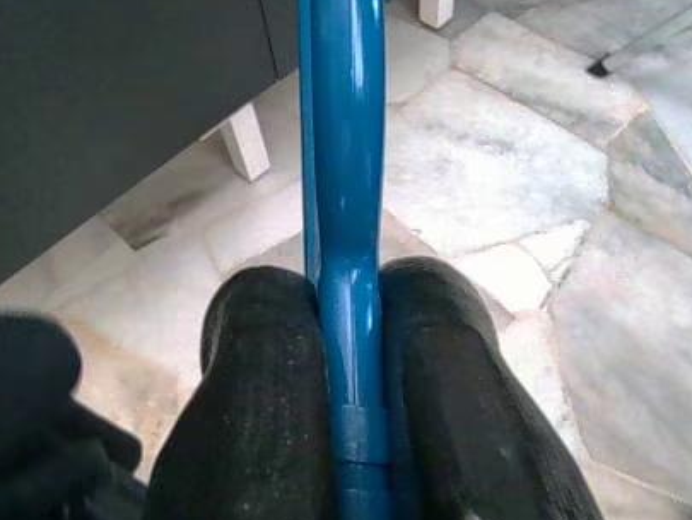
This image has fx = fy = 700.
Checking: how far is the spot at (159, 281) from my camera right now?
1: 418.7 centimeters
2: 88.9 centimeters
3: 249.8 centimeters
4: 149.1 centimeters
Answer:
2: 88.9 centimeters
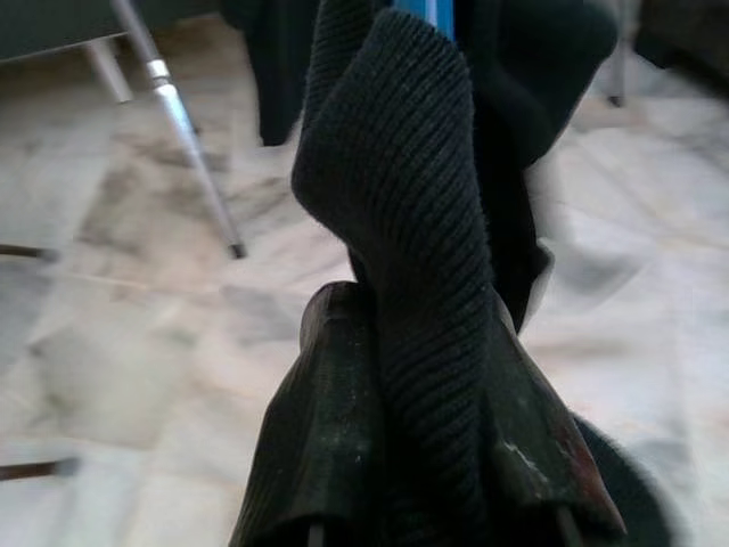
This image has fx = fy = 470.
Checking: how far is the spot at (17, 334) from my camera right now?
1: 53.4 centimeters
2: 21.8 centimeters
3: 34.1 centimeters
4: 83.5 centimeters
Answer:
4: 83.5 centimeters
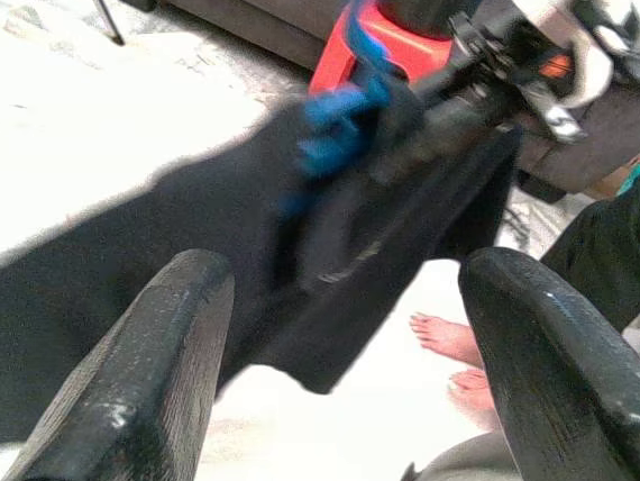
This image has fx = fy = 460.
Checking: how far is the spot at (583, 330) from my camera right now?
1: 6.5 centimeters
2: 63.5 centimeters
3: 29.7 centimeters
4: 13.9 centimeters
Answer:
1: 6.5 centimeters
